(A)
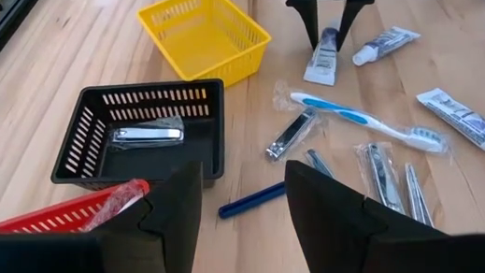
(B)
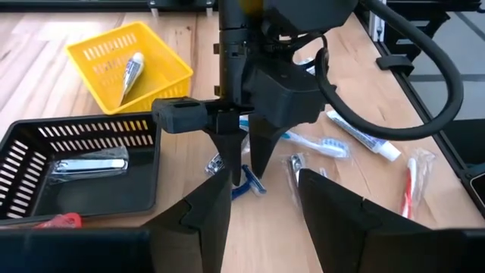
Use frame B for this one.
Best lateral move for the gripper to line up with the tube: right.
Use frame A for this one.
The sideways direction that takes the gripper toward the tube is right.
